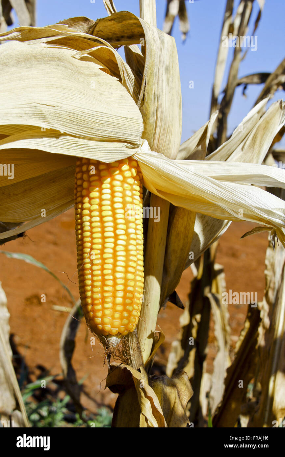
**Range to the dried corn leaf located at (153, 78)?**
39.2cm

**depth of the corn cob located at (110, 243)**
36.9cm

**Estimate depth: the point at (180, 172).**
38.5cm

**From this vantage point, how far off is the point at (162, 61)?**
39.3cm

